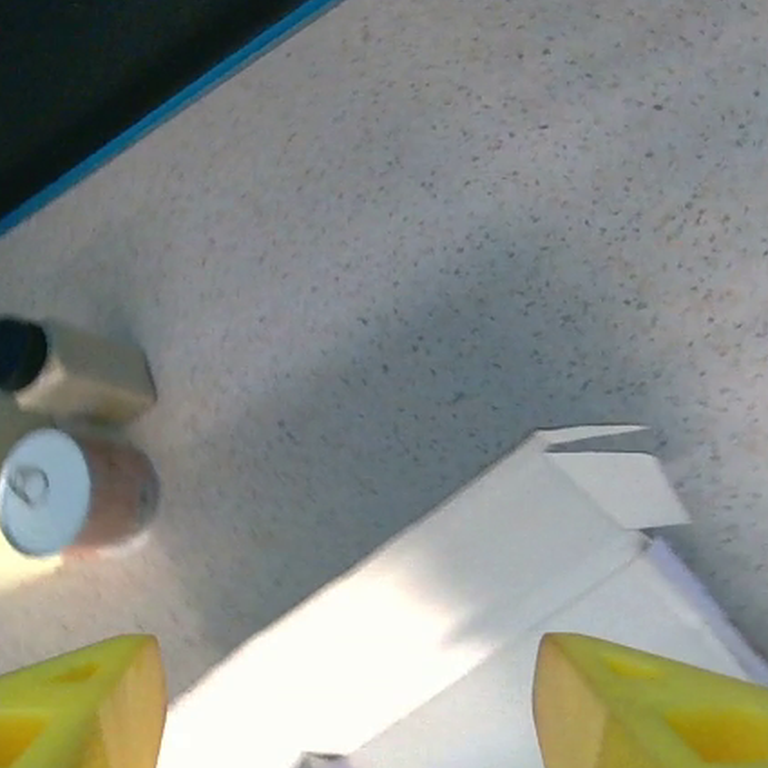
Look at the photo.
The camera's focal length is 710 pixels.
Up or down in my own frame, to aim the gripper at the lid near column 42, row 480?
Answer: For pointing at the lid near column 42, row 480, the required vertical shift in the gripper frame is down.
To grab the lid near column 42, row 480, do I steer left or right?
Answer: The lid near column 42, row 480 lies to the gripper's left.
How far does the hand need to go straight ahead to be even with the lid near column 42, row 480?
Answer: The remaining forward travel before the fingers are even with the lid near column 42, row 480 is 11.3 inches.
